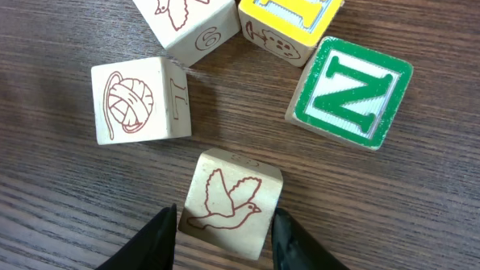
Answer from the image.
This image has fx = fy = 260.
- From the camera's view, which side of the small white wooden letter cube @ (188,9) faces away from the green-marked cube @ (354,79), right or left, so a sideways reach there won't hit the green-marked cube @ (354,79)?
- Left.
- If the small white wooden letter cube @ (188,9) tows the green-marked cube @ (354,79) behind it, which way is the pair heading in the image, right or left?
- Left.
- If the robot must leave behind whichever item appears nearer the top of the photo, which of the small white wooden letter cube @ (188,9) or the dove cube @ (236,184) does it take?
- The dove cube.
- Pushing a blind up over this picture from the bottom, which disappears first: the small white wooden letter cube @ (188,9) or the dove cube @ (236,184)?
- The dove cube.
